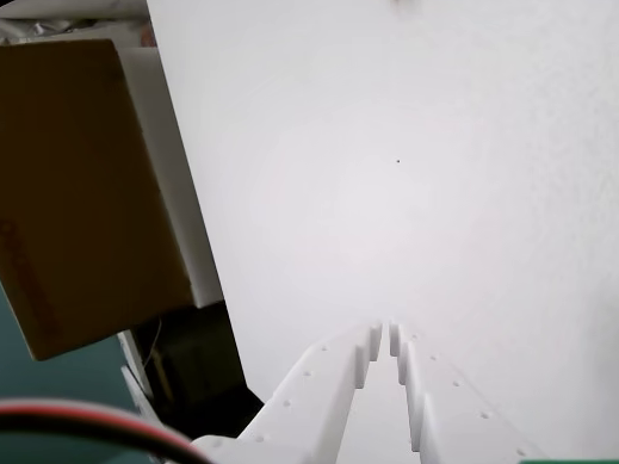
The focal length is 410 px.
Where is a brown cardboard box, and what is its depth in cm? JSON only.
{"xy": [80, 242], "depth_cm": 66.0}
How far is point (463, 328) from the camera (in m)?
0.20
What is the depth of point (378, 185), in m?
0.22
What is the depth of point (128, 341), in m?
3.21
